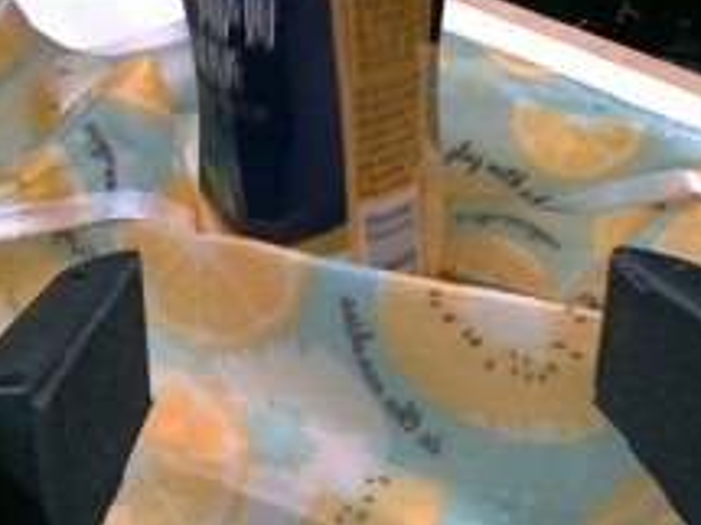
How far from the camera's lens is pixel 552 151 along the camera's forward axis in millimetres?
193

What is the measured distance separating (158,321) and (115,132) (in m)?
0.05

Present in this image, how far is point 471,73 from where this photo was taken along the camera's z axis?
0.20m

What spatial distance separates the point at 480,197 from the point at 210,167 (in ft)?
0.28

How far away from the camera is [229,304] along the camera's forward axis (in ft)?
0.47

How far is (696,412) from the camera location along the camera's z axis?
0.254 ft

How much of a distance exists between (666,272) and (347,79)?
0.06 meters

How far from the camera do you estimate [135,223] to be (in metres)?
0.15

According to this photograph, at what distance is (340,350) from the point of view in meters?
0.14

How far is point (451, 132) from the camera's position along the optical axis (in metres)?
0.20

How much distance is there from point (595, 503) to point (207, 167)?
9.7 cm

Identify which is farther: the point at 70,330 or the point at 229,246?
the point at 229,246

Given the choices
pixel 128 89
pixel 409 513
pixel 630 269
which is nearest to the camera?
pixel 630 269

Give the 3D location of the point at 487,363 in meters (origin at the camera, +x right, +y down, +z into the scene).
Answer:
(0.024, 0.018, 0.129)

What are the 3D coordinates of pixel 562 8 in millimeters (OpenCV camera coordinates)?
(475, -573, 1605)

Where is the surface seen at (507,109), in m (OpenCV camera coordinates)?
(0.043, -0.042, 0.197)

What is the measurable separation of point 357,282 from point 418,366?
1.9 centimetres

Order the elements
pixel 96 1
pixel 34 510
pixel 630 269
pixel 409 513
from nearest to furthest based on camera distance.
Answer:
pixel 34 510 < pixel 630 269 < pixel 409 513 < pixel 96 1

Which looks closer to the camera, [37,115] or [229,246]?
[229,246]

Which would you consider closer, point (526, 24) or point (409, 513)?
point (409, 513)

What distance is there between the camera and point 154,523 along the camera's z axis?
0.447ft

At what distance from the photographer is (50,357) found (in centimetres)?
7.1

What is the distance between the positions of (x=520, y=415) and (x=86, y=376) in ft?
0.26
